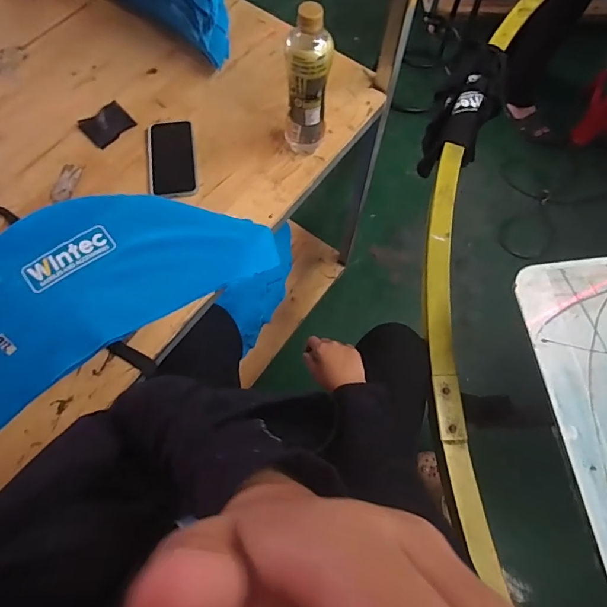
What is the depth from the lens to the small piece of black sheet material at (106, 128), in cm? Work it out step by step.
Opposite edges: (87, 138), (125, 110)
True size parallel to the image plane ≈ 7.9 cm
Apparent size = √((125 - 87)² + (138 - 110)²) = 47 px
Focal length ≈ 420 px
Depth = focal length · true size / apparent size = 420 · 7.9 / 47 = 70.6 cm
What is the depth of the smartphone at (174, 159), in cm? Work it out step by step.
Opposite edges: (169, 121), (173, 197)
True size parallel to the image plane ≈ 12.2 cm
Apparent size = √((173 - 169)² + (197 - 121)²) = 76 px
Depth = focal length · true size / apparent size = 420 · 12.2 / 76 = 67.4 cm
